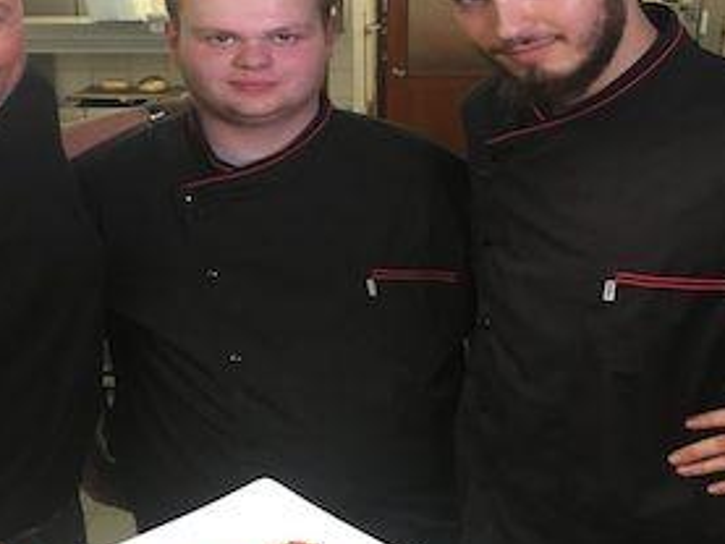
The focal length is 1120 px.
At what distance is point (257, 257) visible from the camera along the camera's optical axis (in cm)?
152

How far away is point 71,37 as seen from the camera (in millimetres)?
4521

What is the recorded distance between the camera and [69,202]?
1.46 m

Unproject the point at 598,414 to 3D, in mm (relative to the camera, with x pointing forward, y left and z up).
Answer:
(1401, -291, -177)

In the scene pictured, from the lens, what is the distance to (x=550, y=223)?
1403 millimetres

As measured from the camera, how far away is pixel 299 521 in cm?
114

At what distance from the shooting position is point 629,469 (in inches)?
55.7

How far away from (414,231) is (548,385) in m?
0.29

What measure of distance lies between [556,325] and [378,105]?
5.82 m

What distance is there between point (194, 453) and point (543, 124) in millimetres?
652

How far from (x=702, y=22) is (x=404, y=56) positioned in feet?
14.8

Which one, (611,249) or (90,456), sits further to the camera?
(90,456)

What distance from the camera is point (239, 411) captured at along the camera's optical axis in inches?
60.0

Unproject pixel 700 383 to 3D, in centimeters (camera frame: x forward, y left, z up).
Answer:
(139, -41, -14)

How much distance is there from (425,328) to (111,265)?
448 millimetres

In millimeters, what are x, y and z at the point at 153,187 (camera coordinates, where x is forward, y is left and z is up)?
(1565, 293, 119)

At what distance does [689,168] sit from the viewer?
1338mm

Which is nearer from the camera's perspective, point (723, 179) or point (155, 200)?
point (723, 179)

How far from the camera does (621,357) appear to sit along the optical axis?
4.50 ft

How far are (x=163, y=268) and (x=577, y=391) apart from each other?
1.90 ft
